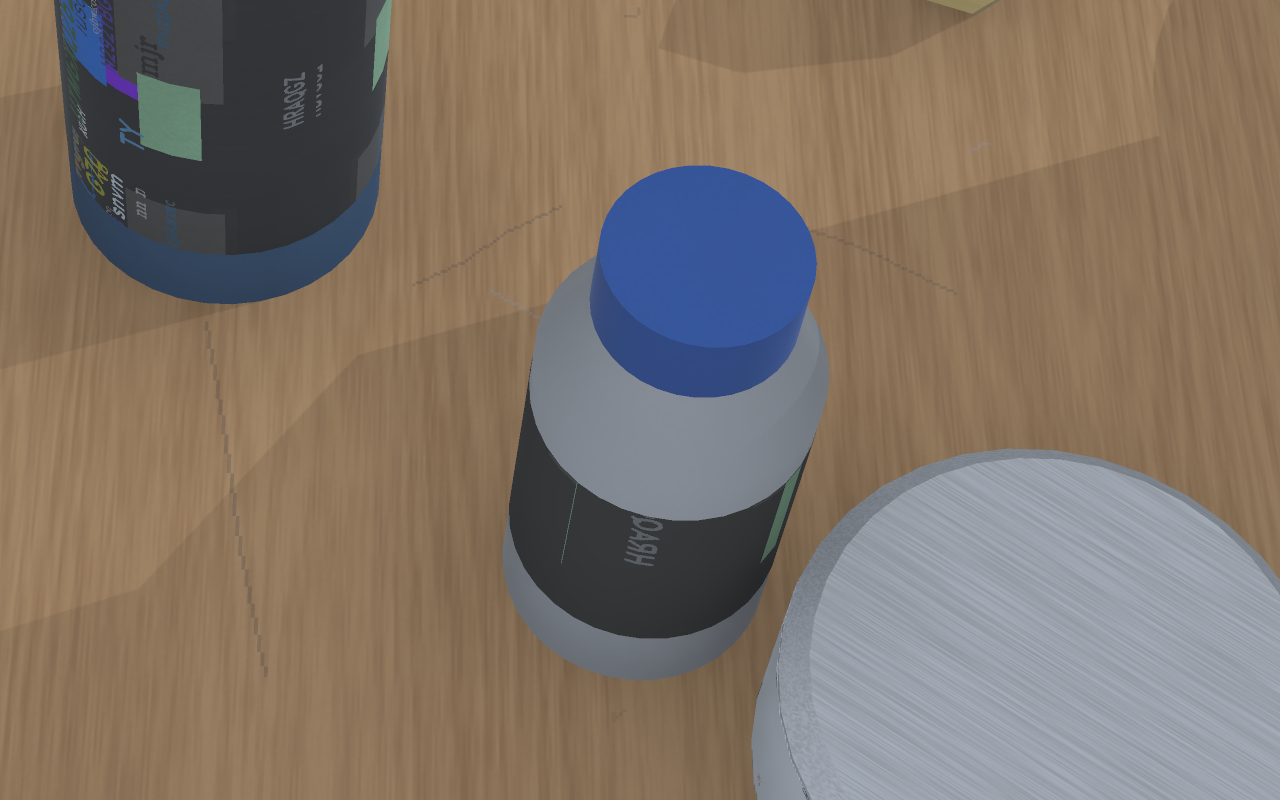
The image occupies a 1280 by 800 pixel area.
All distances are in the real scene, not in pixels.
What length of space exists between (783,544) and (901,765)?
66 mm

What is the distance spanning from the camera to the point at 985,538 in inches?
17.17

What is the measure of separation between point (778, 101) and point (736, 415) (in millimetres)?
134

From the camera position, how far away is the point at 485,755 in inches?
17.56

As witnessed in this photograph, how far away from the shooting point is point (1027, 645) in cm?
42.7

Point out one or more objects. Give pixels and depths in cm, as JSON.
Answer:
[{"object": "bottle", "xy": [666, 426], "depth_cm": 39.8}]

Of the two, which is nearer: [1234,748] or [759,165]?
[1234,748]

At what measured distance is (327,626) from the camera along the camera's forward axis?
0.454 m

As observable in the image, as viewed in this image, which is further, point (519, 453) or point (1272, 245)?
point (1272, 245)

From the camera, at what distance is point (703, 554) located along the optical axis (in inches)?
16.57

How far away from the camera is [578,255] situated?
497mm

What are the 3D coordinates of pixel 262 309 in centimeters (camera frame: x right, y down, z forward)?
(-6.4, -1.5, 48.4)

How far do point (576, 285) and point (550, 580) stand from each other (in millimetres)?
54

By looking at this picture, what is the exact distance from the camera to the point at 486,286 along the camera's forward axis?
0.491 metres

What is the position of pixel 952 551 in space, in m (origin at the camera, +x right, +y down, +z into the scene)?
(0.047, 0.023, 0.434)

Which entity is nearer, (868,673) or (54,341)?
(868,673)

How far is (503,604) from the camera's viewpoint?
0.460 meters

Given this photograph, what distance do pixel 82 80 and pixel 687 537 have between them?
12.1 centimetres
